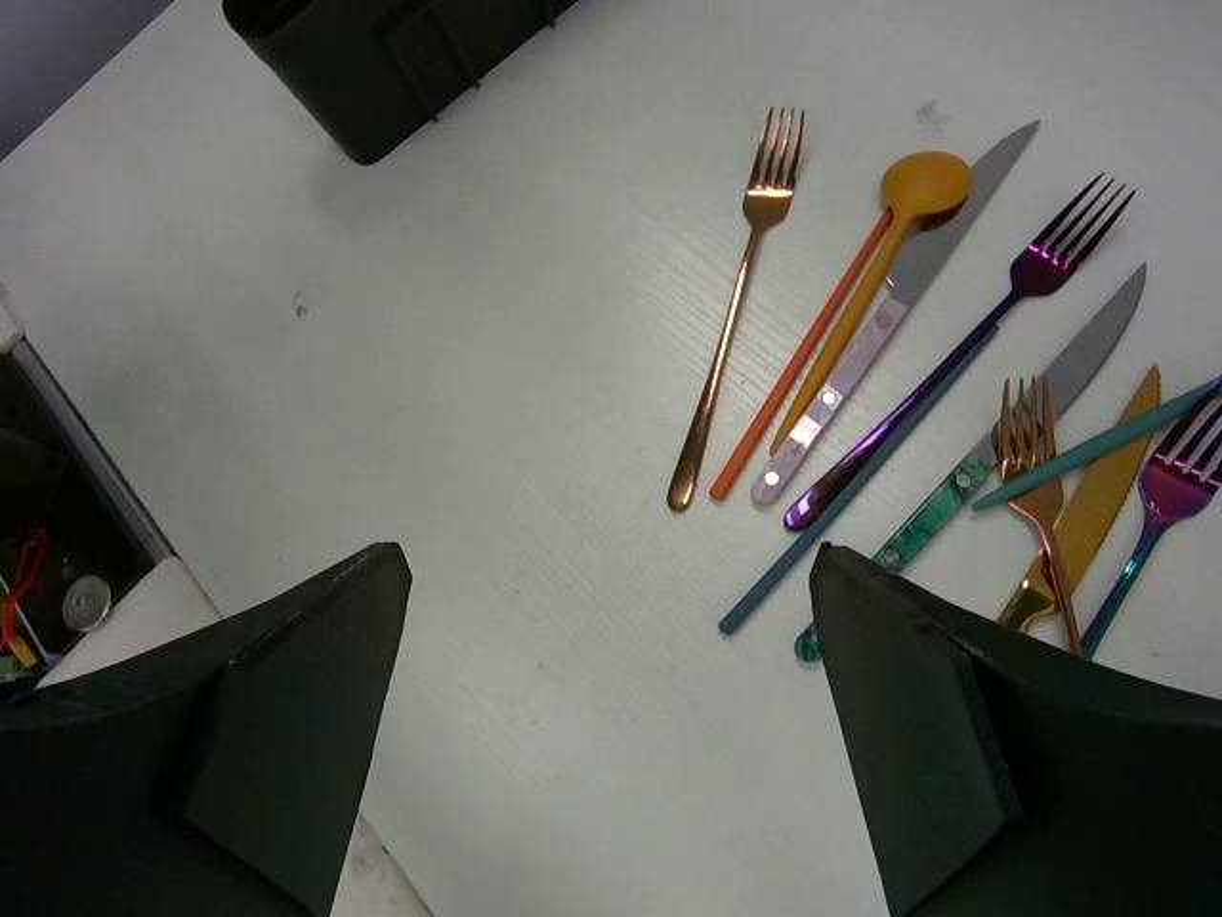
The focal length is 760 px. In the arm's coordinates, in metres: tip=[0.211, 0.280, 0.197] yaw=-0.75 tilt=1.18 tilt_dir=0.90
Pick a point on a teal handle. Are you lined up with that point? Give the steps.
Teal handle: pixel (969, 476)
Where the gripper would land if lowered straight down: (702, 639)
Error right in the picture ≈ 0.118 m
Error up in the picture ≈ 0.065 m
Picture right, in the arm's axes = (cos(yaw), sin(yaw)) = (cos(-0.75), sin(-0.75)) = (0.732, -0.682)
Picture up, in the arm's axes = (-sin(yaw), cos(yaw)) = (0.682, 0.732)
Move = error right × picture right + error up × picture up = 0.118 × (0.732, -0.682) + 0.065 × (0.682, 0.732) = (0.131, -0.033) m
Target = tip + move = (0.211, 0.280) + (0.131, -0.033) = (0.342, 0.247) m
Length of the move = √(0.131² + (-0.033)²) = 0.135 m
Lined up (within 0.02 m)? 0.135 ≥ 0.02, so no
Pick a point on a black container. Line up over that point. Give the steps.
Black container: pixel (375, 67)
Where the gripper would land if lowered straight down: (702, 639)
Error right in the picture ≈ -0.156 m
Error up in the picture ≈ 0.297 m
Picture right, in the arm's axes = (cos(yaw), sin(yaw)) = (cos(-0.75), sin(-0.75)) = (0.732, -0.682)
Picture up, in the arm's axes = (-sin(yaw), cos(yaw)) = (0.682, 0.732)
Move = error right × picture right + error up × picture up = -0.156 × (0.732, -0.682) + 0.297 × (0.682, 0.732) = (0.088, 0.324) m
Target = tip + move = (0.211, 0.280) + (0.088, 0.324) = (0.299, 0.604) m
Length of the move = √(0.088² + 0.324²) = 0.336 m
Lined up already (within 0.02 m)? 0.336 ≥ 0.02, so no
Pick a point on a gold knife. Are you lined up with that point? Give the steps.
Gold knife: pixel (1096, 501)
Where the gripper would land if lowered straight down: (702, 639)
Error right in the picture ≈ 0.167 m
Error up in the picture ≈ 0.052 m
Picture right, in the arm's axes = (cos(yaw), sin(yaw)) = (cos(-0.75), sin(-0.75)) = (0.732, -0.682)
Picture up, in the arm's axes = (-sin(yaw), cos(yaw)) = (0.682, 0.732)
Move = error right × picture right + error up × picture up = 0.167 × (0.732, -0.682) + 0.052 × (0.682, 0.732) = (0.158, -0.076) m
Target = tip + move = (0.211, 0.280) + (0.158, -0.076) = (0.369, 0.204) m
Length of the move = √(0.158² + (-0.076)²) = 0.175 m
Lined up (within 0.02 m)? 0.175 ≥ 0.02, so no
